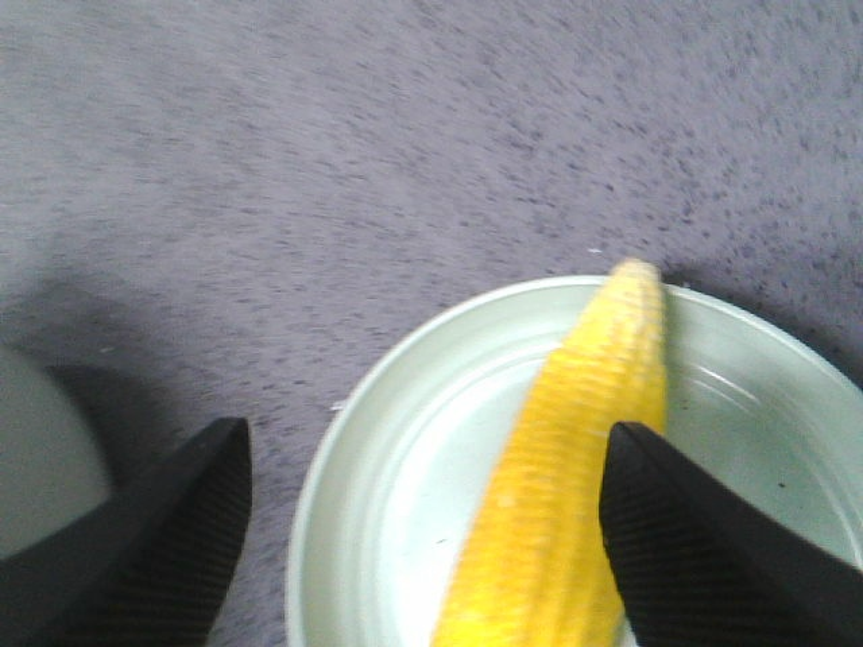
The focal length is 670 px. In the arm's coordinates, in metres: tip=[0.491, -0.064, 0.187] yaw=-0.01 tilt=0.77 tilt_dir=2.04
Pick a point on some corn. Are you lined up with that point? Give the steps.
Corn: pixel (531, 585)
Going straight down, the gripper lands at: (533, 485)
Gap right in the picture ~ -0.001 m
Gap up in the picture ~ -0.025 m
Picture right, in the arm's axes = (cos(yaw), sin(yaw)) = (cos(-0.01), sin(-0.01)) = (1.000, -0.010)
Picture up, in the arm's axes = (-sin(yaw), cos(yaw)) = (0.010, 1.000)
Move = gap right * picture right + gap up * picture up = -0.001 * (1.000, -0.010) + (-0.025) * (0.010, 1.000) = (-0.001, -0.025) m
Goal = tip + move = (0.491, -0.064) + (-0.001, -0.025) = (0.490, -0.089) m
Distance to move = sqrt((-0.001)**2 + (-0.025)**2) = 0.025 m
Lined up (within 0.02 m)? 0.025 >= 0.02, so no
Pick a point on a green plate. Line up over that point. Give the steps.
Green plate: pixel (762, 411)
Going straight down, the gripper lands at: (533, 485)
Gap right in the picture ~ 0.062 m
Gap up in the picture ~ 0.024 m
Picture right, in the arm's axes = (cos(yaw), sin(yaw)) = (cos(-0.01), sin(-0.01)) = (1.000, -0.010)
Picture up, in the arm's axes = (-sin(yaw), cos(yaw)) = (0.010, 1.000)
Move = gap right * picture right + gap up * picture up = 0.062 * (1.000, -0.010) + 0.024 * (0.010, 1.000) = (0.062, 0.023) m
Goal = tip + move = (0.491, -0.064) + (0.062, 0.023) = (0.553, -0.041) m
Distance to move = sqrt(0.062**2 + 0.023**2) = 0.066 m
Lined up before moving (within 0.02 m)? 0.066 >= 0.02, so no
